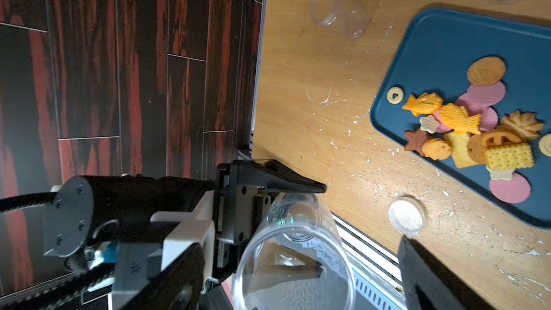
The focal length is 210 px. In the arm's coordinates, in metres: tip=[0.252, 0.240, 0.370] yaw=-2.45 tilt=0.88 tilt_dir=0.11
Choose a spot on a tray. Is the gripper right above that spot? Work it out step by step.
Tray: pixel (549, 53)
Spot straight below the gripper: (454, 162)
Offset right in the picture ≈ 0.098 m
Offset up in the picture ≈ 0.145 m
Picture right, in the arm's axes = (cos(yaw), sin(yaw)) = (cos(-2.45), sin(-2.45)) = (-0.770, -0.638)
Picture up, in the arm's axes = (-sin(yaw), cos(yaw)) = (0.638, -0.770)
Move = offset right × picture right + offset up × picture up = 0.098 × (-0.770, -0.638) + 0.145 × (0.638, -0.770) = (0.017, -0.174) m
New position = tip + move = (0.252, 0.240) + (0.017, -0.174) = (0.269, 0.066) m
Distance to move = √(0.017² + (-0.174)²) = 0.175 m
Lined up (within 0.02 m)? 0.175 ≥ 0.02, so no
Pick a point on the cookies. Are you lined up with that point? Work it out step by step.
Cookies: pixel (473, 128)
Spot straight below the gripper: (454, 162)
Offset right in the picture ≈ 0.024 m
Offset up in the picture ≈ 0.053 m
Picture right, in the arm's axes = (cos(yaw), sin(yaw)) = (cos(-2.45), sin(-2.45)) = (-0.770, -0.638)
Picture up, in the arm's axes = (-sin(yaw), cos(yaw)) = (0.638, -0.770)
Move = offset right × picture right + offset up × picture up = 0.024 × (-0.770, -0.638) + 0.053 × (0.638, -0.770) = (0.015, -0.056) m
New position = tip + move = (0.252, 0.240) + (0.015, -0.056) = (0.267, 0.184) m
Distance to move = √(0.015² + (-0.056)²) = 0.058 m
Lined up (within 0.02 m)? 0.058 ≥ 0.02, so no
